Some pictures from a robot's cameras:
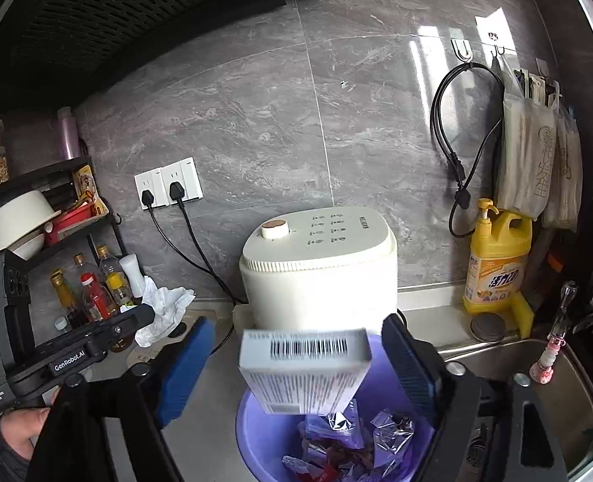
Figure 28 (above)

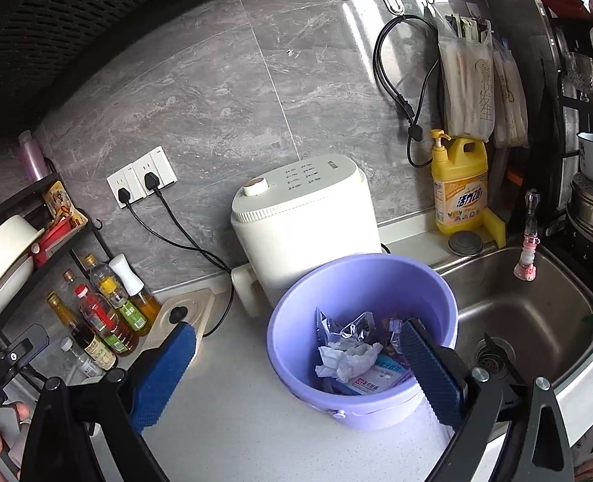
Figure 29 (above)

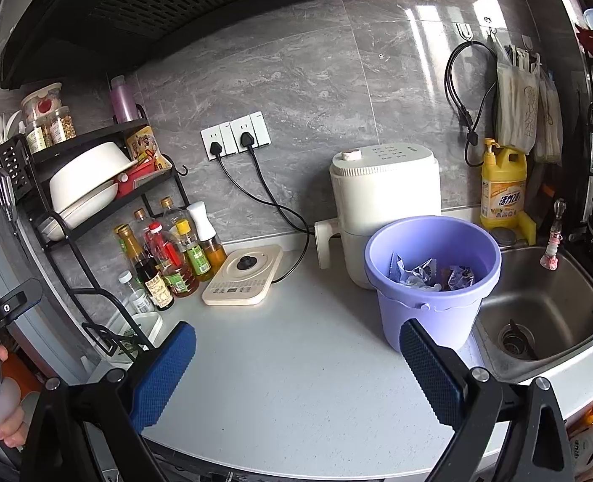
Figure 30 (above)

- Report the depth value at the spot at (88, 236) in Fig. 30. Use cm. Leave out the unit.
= 50.8
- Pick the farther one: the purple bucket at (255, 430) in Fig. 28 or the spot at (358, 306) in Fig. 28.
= spot at (358, 306) in Fig. 28
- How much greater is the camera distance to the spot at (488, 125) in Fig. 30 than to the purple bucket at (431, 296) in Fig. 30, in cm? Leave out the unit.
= 23.6
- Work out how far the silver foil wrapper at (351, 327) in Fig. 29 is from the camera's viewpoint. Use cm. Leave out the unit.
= 29.9
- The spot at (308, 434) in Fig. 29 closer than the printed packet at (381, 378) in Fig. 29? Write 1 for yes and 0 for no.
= 0
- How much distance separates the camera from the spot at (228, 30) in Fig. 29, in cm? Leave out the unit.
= 36.2
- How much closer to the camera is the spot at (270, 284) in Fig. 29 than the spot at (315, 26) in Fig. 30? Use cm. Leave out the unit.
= 7.8
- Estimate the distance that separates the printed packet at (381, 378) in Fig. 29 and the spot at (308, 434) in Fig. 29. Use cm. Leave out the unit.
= 14.9
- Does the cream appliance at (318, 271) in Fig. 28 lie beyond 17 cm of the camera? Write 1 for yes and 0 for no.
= 1
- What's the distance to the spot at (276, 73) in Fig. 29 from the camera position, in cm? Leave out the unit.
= 41.6
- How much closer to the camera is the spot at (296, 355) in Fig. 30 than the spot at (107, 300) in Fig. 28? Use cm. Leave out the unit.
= 8.6
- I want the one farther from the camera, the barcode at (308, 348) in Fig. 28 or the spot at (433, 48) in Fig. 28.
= spot at (433, 48) in Fig. 28
